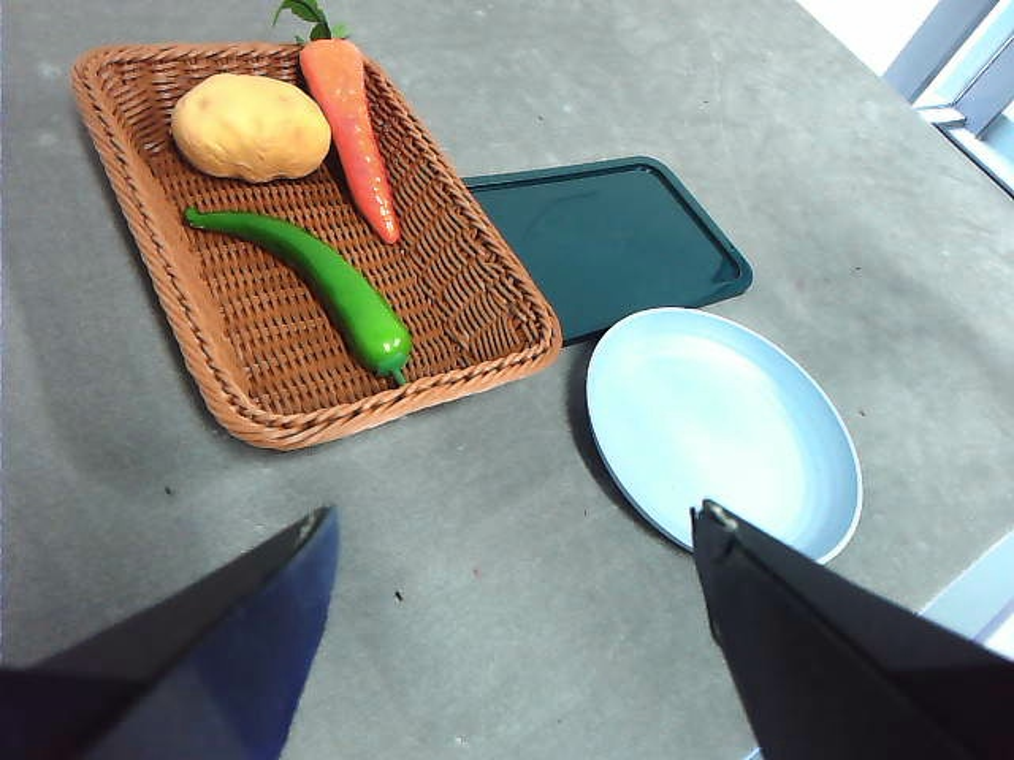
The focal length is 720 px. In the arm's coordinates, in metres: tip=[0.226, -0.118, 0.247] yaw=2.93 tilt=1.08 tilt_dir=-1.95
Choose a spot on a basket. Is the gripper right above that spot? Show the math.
Basket: pixel (238, 404)
Where the gripper would land: below the image
Error right in the image ≈ -0.079 m
Error up in the image ≈ 0.132 m
Image right, in the arm's axes = (cos(yaw), sin(yaw)) = (cos(2.93), sin(2.93)) = (-0.978, 0.210)
Image up, in the arm's axes = (-sin(yaw), cos(yaw)) = (-0.210, -0.978)
Move = error right · image right + error up · image up = -0.079 · (-0.978, 0.210) + 0.132 · (-0.210, -0.978) = (0.050, -0.146) m
Goal = tip + move = (0.226, -0.118) + (0.050, -0.146) = (0.276, -0.264) m
Distance to move = √(0.050² + (-0.146)²) = 0.154 m
Lined up (within 0.02 m)? 0.154 ≥ 0.02, so no
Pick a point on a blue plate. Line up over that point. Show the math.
Blue plate: pixel (824, 477)
Where the gripper would land: below the image
Error right in the image ≈ 0.280 m
Error up in the image ≈ 0.192 m
Image right, in the arm's axes = (cos(yaw), sin(yaw)) = (cos(2.93), sin(2.93)) = (-0.978, 0.210)
Image up, in the arm's axes = (-sin(yaw), cos(yaw)) = (-0.210, -0.978)
Move = error right · image right + error up · image up = 0.280 · (-0.978, 0.210) + 0.192 · (-0.210, -0.978) = (-0.314, -0.129) m
Goal = tip + move = (0.226, -0.118) + (-0.314, -0.129) = (-0.088, -0.247) m
Distance to move = √((-0.314)² + (-0.129)²) = 0.339 m
Lined up before the move (within 0.02 m)? 0.339 ≥ 0.02, so no
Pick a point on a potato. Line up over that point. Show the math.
Potato: pixel (251, 129)
Where the gripper would land: below the image
Error right in the image ≈ -0.115 m
Error up in the image ≈ 0.323 m
Image right, in the arm's axes = (cos(yaw), sin(yaw)) = (cos(2.93), sin(2.93)) = (-0.978, 0.210)
Image up, in the arm's axes = (-sin(yaw), cos(yaw)) = (-0.210, -0.978)
Move = error right · image right + error up · image up = -0.115 · (-0.978, 0.210) + 0.323 · (-0.210, -0.978) = (0.045, -0.340) m
Goal = tip + move = (0.226, -0.118) + (0.045, -0.340) = (0.271, -0.458) m
Distance to move = √(0.045² + (-0.340)²) = 0.343 m
Lined up before the move (within 0.02 m)? 0.343 ≥ 0.02, so no
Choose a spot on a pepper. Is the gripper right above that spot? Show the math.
Pepper: pixel (317, 277)
Where the gripper would land: below the image
Error right in the image ≈ -0.062 m
Error up in the image ≈ 0.244 m
Image right, in the arm's axes = (cos(yaw), sin(yaw)) = (cos(2.93), sin(2.93)) = (-0.978, 0.210)
Image up, in the arm's axes = (-sin(yaw), cos(yaw)) = (-0.210, -0.978)
Move = error right · image right + error up · image up = -0.062 · (-0.978, 0.210) + 0.244 · (-0.210, -0.978) = (0.009, -0.252) m
Goal = tip + move = (0.226, -0.118) + (0.009, -0.252) = (0.235, -0.370) m
Distance to move = √(0.009² + (-0.252)²) = 0.252 m
Lined up (within 0.02 m)? 0.252 ≥ 0.02, so no
